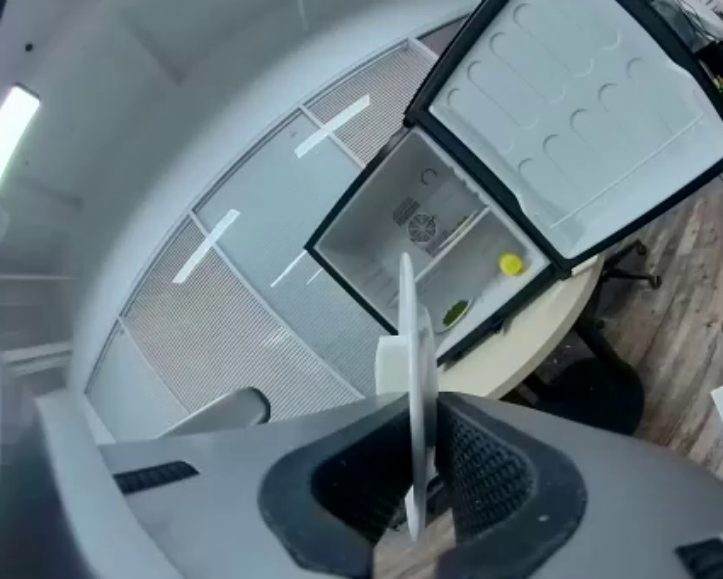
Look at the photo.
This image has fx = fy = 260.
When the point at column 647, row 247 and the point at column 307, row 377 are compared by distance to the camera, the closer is the point at column 647, row 247.
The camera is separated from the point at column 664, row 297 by 2.2 ft.
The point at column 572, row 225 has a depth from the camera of 1.1 ft.
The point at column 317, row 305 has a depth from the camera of 5.7 ft.
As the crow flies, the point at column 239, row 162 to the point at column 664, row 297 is 9.1 ft.
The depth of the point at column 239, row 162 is 6.0 ft.
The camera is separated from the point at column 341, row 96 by 5.6 ft.
